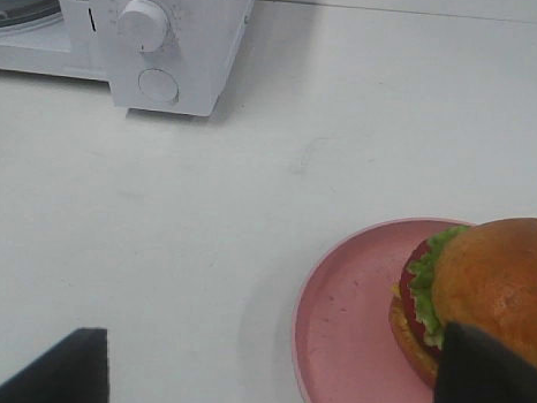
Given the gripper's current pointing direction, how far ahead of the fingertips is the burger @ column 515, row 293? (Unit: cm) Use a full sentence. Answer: Along where the gripper points, the separation between its tips and the burger @ column 515, row 293 is 16.5 cm.
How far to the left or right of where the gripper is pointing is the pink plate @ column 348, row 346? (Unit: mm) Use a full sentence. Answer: To line the gripper up with the pink plate @ column 348, row 346, it needs to move 55 mm right.
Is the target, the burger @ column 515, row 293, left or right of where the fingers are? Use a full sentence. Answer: In this image, the burger @ column 515, row 293 sits on the gripper's right.
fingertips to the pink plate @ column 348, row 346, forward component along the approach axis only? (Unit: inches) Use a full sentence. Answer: The approach-axis offset between the TCP and the pink plate @ column 348, row 346 is 8.8 in.
